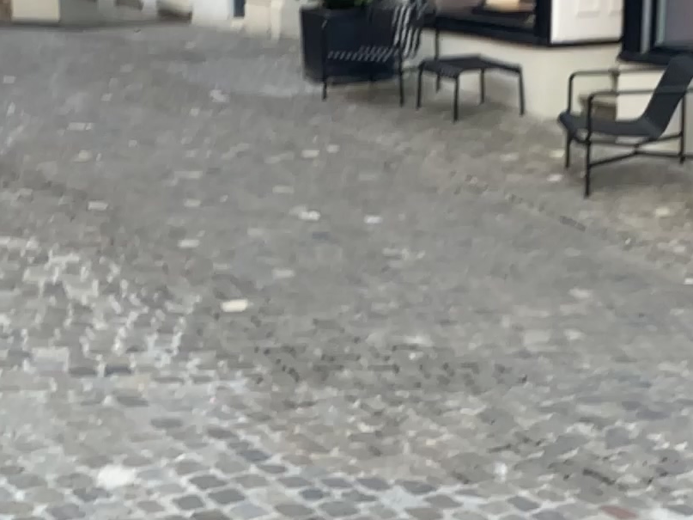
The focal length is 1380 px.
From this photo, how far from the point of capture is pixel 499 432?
14.0 feet

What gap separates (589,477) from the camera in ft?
13.0

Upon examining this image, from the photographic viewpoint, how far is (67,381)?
4434mm

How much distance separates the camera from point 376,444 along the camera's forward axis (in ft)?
13.4
